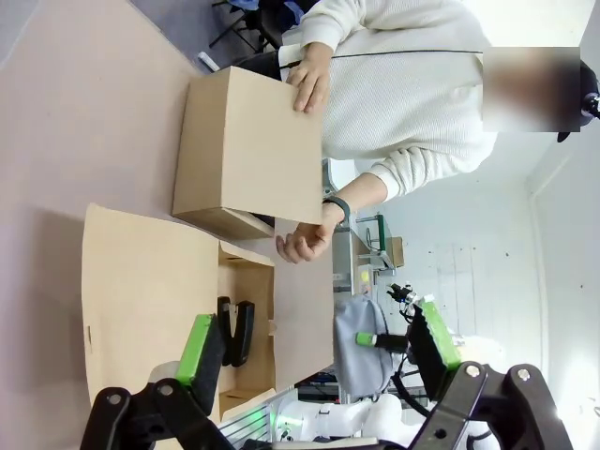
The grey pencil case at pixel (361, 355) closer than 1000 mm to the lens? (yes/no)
Yes
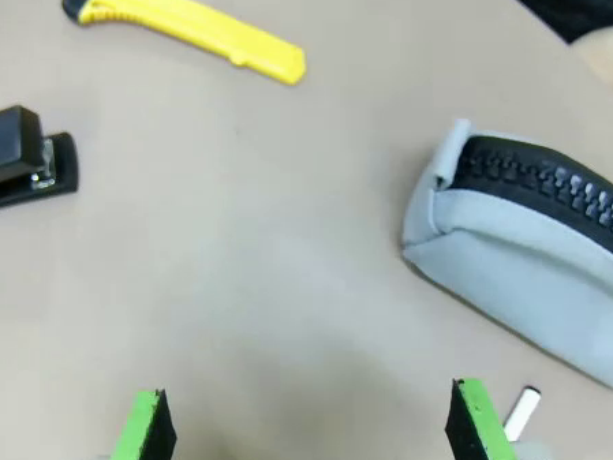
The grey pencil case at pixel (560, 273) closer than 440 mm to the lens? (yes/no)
Yes
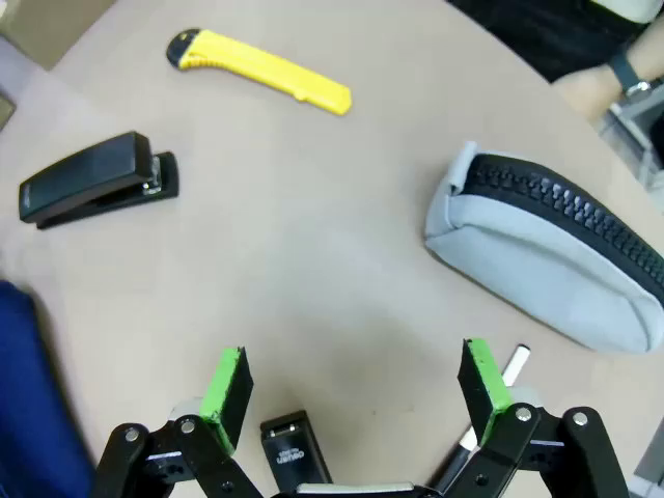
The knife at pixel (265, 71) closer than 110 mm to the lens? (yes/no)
No
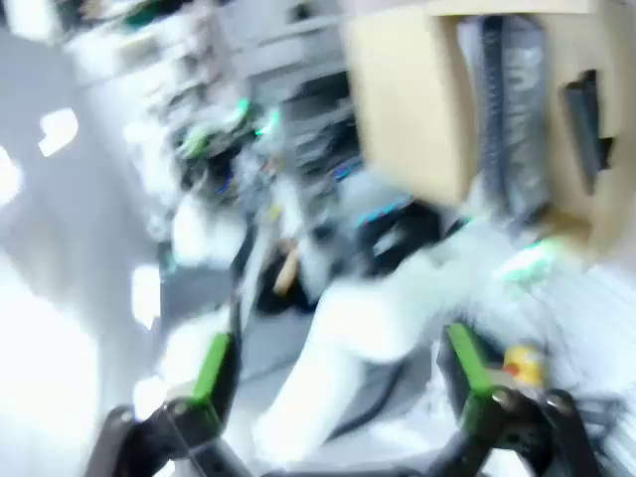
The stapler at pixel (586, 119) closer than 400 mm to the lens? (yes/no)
Yes
